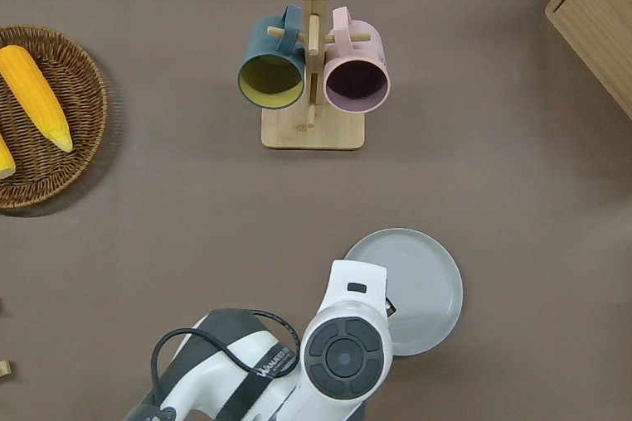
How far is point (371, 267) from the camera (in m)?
0.651
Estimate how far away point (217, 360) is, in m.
0.520
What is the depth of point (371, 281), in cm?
64.4
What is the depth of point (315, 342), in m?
0.490
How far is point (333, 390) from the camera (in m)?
0.480
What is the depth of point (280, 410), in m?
0.511
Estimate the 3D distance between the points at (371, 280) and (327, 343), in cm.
16.5
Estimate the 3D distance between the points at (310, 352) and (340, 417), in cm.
6.9
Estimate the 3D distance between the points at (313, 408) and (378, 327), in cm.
8.9
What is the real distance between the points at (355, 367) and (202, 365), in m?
0.139
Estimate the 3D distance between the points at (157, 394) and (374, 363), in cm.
18.4
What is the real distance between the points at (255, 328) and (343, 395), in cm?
11.8
